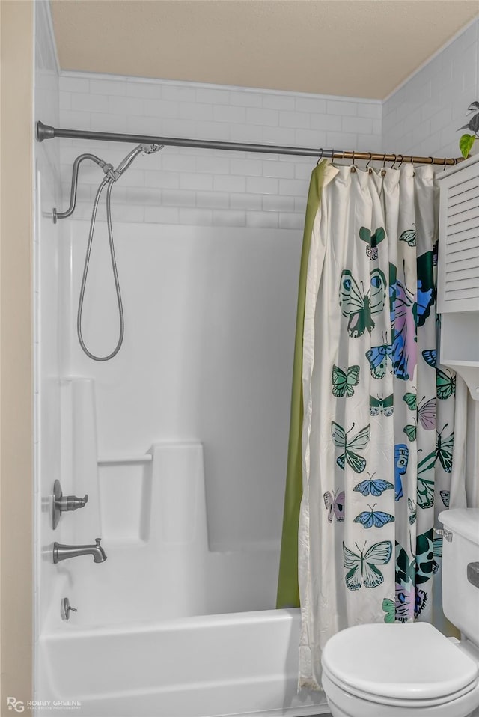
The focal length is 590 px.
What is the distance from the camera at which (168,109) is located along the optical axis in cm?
274

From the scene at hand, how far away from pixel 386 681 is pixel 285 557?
60 centimetres

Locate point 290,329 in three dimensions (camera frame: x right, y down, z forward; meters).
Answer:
(0.25, -0.14, 2.90)

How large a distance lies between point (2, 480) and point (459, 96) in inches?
84.0

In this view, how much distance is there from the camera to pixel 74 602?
96.1 inches

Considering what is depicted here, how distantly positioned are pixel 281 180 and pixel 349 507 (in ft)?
5.26

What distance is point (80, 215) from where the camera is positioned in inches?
105

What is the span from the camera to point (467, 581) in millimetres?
1945

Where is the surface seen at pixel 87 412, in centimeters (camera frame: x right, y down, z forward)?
(-67, 24, 262)

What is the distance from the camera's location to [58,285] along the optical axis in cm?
238

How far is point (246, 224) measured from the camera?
2.84 m

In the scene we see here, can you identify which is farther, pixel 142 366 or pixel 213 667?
pixel 142 366

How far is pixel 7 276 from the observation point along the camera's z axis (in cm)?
155

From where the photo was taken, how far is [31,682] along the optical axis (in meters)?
1.65

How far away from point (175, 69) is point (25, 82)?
1251 millimetres

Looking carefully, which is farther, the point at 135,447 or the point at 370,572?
the point at 135,447

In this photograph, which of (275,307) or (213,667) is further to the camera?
(275,307)

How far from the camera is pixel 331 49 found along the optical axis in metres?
2.43

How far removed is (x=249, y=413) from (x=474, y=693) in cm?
149

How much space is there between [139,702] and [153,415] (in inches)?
46.7

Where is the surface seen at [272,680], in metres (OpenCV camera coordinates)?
(0.11, 1.09, 2.02)
